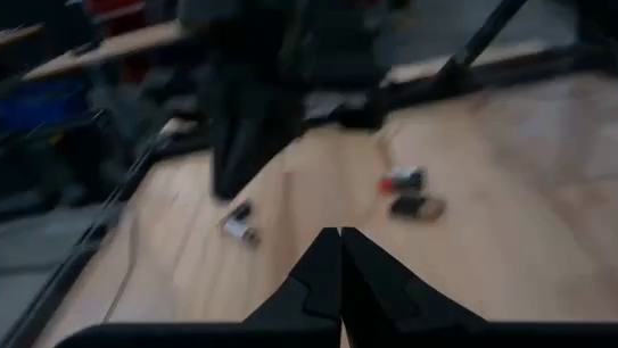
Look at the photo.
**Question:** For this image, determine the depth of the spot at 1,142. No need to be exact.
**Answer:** Roughly 224 centimetres

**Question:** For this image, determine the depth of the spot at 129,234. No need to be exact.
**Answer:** Roughly 48 centimetres

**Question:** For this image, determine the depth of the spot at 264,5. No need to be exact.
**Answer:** Roughly 23 centimetres

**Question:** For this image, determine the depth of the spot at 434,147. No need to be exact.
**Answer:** Roughly 49 centimetres

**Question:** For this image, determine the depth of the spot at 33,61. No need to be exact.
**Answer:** Roughly 334 centimetres

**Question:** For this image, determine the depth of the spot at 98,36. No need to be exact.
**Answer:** Roughly 319 centimetres

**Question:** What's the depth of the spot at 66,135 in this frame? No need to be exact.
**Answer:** Roughly 211 centimetres

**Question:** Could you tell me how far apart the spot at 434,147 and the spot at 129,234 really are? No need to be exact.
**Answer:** Roughly 42 centimetres

